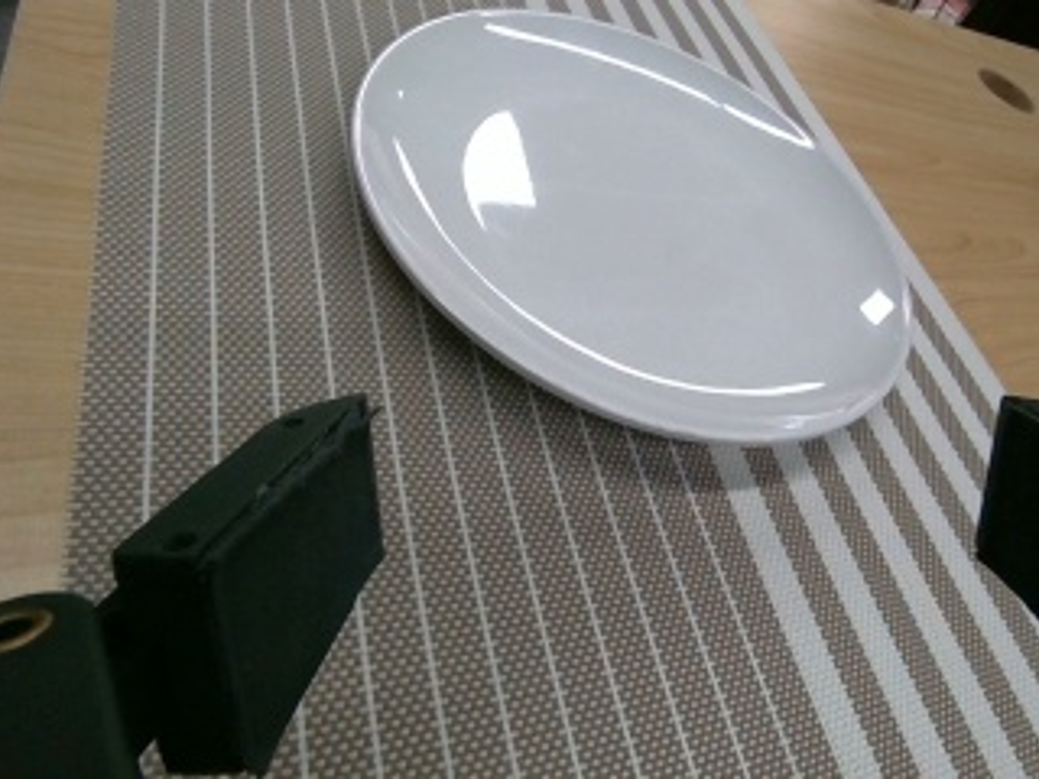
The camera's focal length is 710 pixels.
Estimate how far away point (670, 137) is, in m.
0.296
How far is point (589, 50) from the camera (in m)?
0.286
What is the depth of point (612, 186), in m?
0.261
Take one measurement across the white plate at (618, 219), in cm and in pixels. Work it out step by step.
True span: about 19.2 cm
Edge pixels: (361, 94), (901, 364)
Apparent span = sqrt((901 - 361)^2 + (364 - 94)^2) = 604 px
